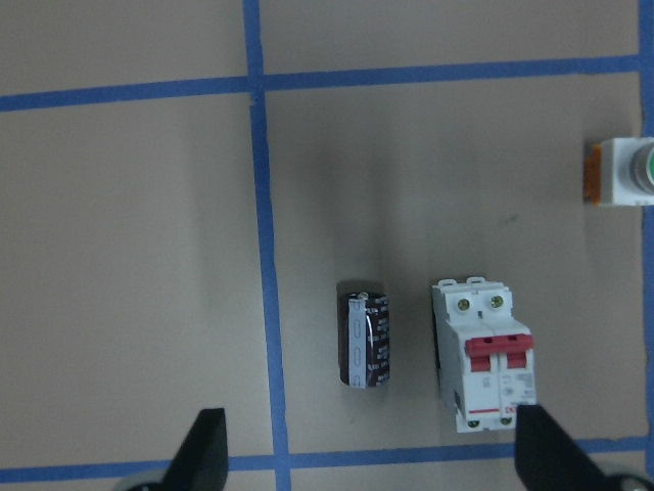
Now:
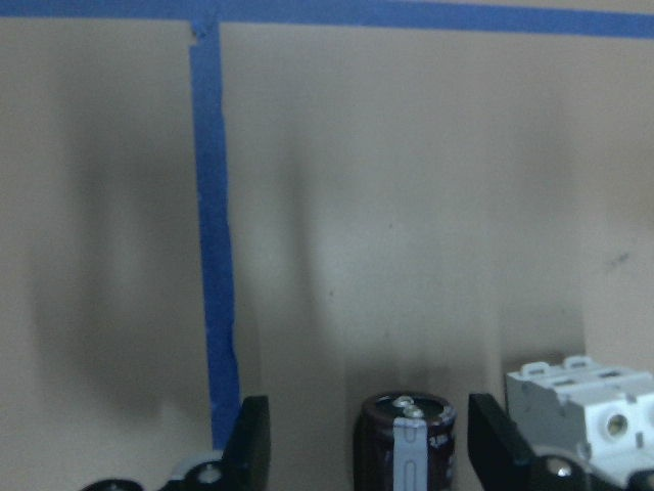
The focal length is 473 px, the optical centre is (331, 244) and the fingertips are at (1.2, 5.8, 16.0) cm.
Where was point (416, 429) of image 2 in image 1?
[359, 303]
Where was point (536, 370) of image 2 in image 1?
[447, 283]
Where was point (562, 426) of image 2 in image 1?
[442, 306]
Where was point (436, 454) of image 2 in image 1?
[371, 317]
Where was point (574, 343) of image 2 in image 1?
[479, 270]
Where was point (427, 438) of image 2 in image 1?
[365, 308]
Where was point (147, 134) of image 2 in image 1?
[228, 153]
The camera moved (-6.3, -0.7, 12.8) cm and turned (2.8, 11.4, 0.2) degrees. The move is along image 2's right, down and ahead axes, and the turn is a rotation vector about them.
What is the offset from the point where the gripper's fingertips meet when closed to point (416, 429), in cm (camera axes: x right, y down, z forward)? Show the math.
Same point in image 1: (359, 303)
Lens distortion: small
With the camera's turn undone = (359, 303) rotated by (-2.8, -11.4, -0.2) degrees = (265, 327)
Disparity in x = 265 - 416 = -151 px
Pixels from centre = 265 - 331 = -66 px
Depth = (focal length * move right - pixels from centre * move ahead) / disparity = (473 * (-6.3) - (-66) * 12.8) / (-151) = (-2979.9 - (-844.8)) / (-151) = -2135.1 / (-151) = 14.1 cm
Right of the camera = (x - centre x) * depth / focal length = (416 - 331) * 14.1 / 473 = 2.5 cm
Down from the camera = (y - centre y) * depth / focal length = (429 - 244) * 14.1 / 473 = 5.5 cm
Offset = (right, down, depth) - fingertips = (2.5, 5.5, 14.1) - (1.2, 5.8, 16.0) = (1.3, -0.3, -1.9) cm
Between the fingers? yes
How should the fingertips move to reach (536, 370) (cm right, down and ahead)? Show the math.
Same point in image 1: (447, 283)
Lens distortion: small
With the camera's turn undone = (447, 283) rotated by (-2.8, -11.4, -0.2) degrees = (351, 305)
Disparity in x = 351 - 536 = -185 px
Pixels from centre = 351 - 331 = 20 px
Depth = (focal length * move right - pixels from centre * move ahead) / disparity = (473 * (-6.3) - 20 * 12.8) / (-185) = (-2979.9 - 256) / (-185) = -3235.9 / (-185) = 17.5 cm
Right of the camera = (x - centre x) * depth / focal length = (536 - 331) * 17.5 / 473 = 7.6 cm
Down from the camera = (y - centre y) * depth / focal length = (370 - 244) * 17.5 / 473 = 4.7 cm
Offset = (right, down, depth) - fingertips = (7.6, 4.7, 17.5) - (1.2, 5.8, 16.0) = (6.4, -1.1, 1.5) cm
Between the fingers? no
